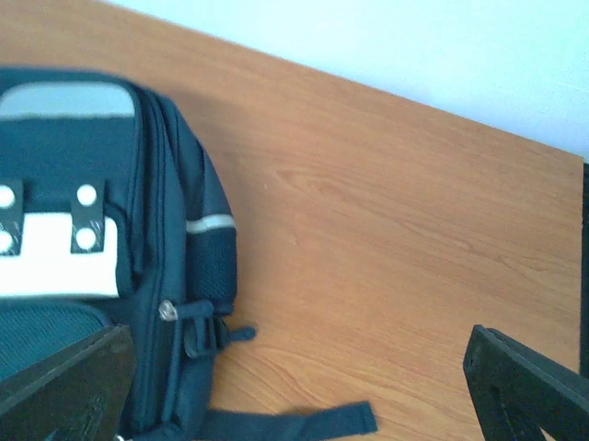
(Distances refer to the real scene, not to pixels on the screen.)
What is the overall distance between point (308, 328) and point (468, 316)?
0.531 feet

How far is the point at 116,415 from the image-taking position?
85 millimetres

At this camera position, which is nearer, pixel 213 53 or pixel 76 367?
pixel 76 367

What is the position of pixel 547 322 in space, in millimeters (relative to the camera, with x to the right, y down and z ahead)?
(255, 103, 361)

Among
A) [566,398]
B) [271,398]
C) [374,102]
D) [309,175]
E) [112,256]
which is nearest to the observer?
[566,398]

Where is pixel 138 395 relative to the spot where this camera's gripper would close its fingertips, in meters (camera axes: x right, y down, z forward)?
(-0.108, 0.086, 0.148)

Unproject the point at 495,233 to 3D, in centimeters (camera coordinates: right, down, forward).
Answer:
(22.8, 1.6, 40.6)

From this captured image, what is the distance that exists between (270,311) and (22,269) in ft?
0.67

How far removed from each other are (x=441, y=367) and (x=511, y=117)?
0.34 metres

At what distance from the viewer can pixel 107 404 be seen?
0.271 feet

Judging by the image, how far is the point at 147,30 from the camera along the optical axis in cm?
54.1

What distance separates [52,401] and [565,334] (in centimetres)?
43.6

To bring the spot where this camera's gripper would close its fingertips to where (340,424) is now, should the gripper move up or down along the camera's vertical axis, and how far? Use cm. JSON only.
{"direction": "down", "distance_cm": 14.0}

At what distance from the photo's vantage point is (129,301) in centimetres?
26.4

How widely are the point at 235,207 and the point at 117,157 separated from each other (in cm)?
14.1

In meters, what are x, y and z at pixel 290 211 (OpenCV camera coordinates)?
(-0.005, -0.009, 0.404)

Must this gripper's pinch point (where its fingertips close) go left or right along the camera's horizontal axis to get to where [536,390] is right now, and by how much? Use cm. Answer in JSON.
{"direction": "right", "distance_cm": 4.3}

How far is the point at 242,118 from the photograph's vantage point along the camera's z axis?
1.530ft

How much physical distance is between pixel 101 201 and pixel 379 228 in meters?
0.27

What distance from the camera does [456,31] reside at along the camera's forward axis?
0.41 m

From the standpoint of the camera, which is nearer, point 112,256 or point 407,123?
point 112,256

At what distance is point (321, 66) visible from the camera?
523 millimetres

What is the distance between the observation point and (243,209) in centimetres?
40.2

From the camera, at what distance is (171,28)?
0.55m

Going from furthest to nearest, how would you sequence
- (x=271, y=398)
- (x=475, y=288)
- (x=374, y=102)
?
1. (x=374, y=102)
2. (x=475, y=288)
3. (x=271, y=398)

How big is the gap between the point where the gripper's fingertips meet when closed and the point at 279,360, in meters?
0.25

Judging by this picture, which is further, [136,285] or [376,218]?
[376,218]
